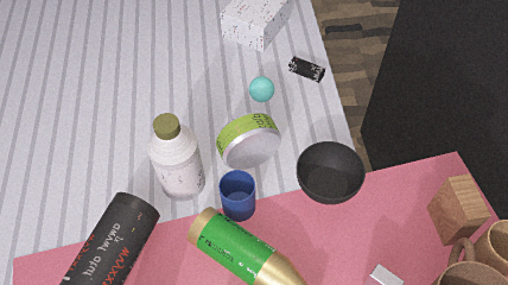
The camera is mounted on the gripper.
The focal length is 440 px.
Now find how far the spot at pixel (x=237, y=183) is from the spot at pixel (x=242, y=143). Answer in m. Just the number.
0.056

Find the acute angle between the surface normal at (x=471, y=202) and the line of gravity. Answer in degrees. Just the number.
0

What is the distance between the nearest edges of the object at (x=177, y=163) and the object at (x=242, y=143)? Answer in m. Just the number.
0.026

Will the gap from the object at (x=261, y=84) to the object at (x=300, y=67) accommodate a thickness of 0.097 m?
No

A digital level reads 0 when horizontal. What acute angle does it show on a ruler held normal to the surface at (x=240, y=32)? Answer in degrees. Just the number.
0

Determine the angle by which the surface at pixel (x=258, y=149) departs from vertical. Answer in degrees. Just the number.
0

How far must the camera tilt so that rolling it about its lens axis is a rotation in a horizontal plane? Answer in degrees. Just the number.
35

